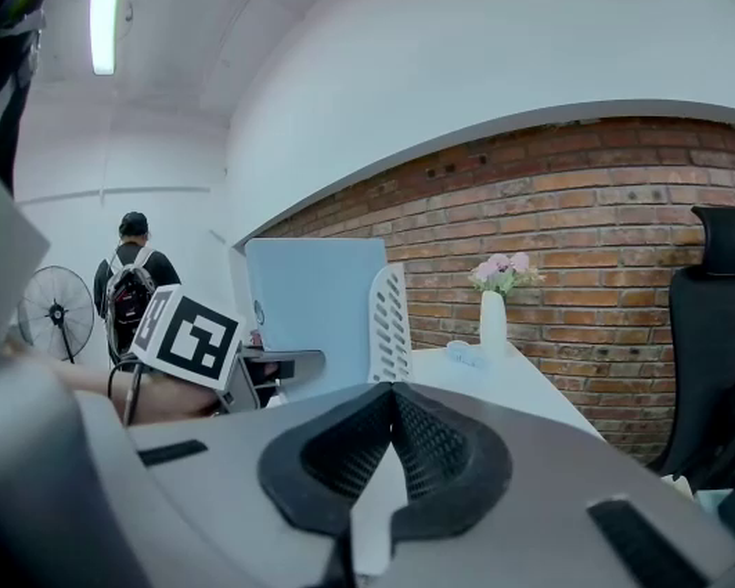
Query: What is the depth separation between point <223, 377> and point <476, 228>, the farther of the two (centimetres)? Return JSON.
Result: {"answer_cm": 46.0}
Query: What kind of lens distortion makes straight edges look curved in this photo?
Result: Wide-angle fisheye distortion
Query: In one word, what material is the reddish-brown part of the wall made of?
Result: Brick
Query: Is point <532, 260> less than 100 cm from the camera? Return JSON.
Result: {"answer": true}
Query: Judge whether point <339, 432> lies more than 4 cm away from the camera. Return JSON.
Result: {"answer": true}
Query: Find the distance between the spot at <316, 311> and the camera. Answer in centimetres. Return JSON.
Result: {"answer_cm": 26.5}
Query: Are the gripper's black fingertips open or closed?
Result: Closed or nearly closed at the tips
